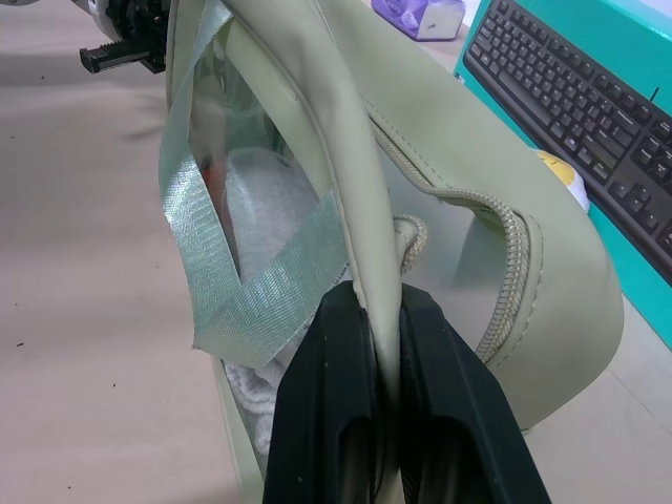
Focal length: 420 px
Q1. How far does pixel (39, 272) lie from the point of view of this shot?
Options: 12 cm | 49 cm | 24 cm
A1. 24 cm

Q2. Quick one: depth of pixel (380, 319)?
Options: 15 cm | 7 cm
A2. 7 cm

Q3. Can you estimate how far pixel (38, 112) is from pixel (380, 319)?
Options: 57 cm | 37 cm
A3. 37 cm

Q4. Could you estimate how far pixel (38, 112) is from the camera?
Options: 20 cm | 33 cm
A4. 33 cm

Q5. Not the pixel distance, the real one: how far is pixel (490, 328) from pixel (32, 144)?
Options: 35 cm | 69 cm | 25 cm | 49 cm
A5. 35 cm

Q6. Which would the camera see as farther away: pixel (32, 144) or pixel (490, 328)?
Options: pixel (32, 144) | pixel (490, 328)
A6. pixel (32, 144)

